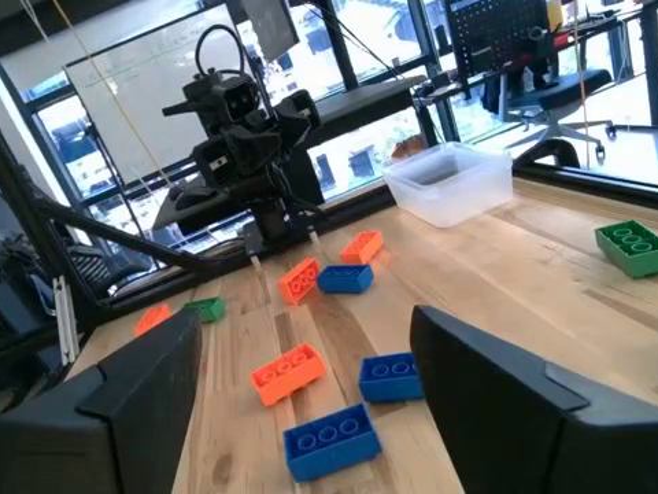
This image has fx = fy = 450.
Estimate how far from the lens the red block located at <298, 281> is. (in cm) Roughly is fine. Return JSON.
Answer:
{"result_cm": 58}
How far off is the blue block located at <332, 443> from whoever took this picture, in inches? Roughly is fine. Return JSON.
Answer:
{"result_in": 12}
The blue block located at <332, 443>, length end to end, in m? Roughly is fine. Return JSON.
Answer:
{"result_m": 0.06}
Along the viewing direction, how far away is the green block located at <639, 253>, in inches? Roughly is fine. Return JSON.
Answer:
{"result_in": 14}
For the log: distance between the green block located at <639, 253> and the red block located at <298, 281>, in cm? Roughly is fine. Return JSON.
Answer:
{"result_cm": 35}
